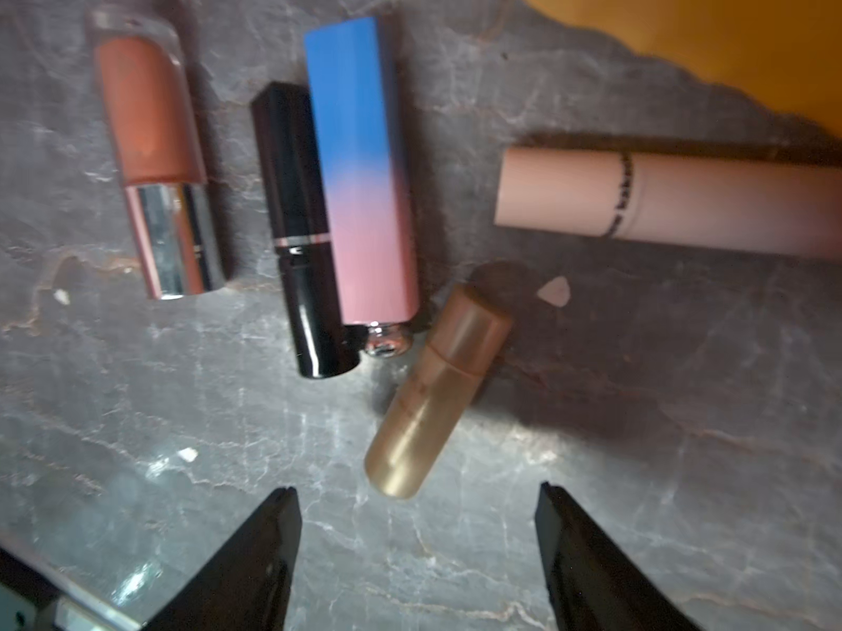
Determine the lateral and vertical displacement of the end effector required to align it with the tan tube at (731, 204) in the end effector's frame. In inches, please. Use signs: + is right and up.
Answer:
[2.7, 2.8]
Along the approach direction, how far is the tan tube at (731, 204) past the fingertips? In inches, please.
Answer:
0.7
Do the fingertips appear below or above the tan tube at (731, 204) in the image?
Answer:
below
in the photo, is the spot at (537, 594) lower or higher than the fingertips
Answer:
lower
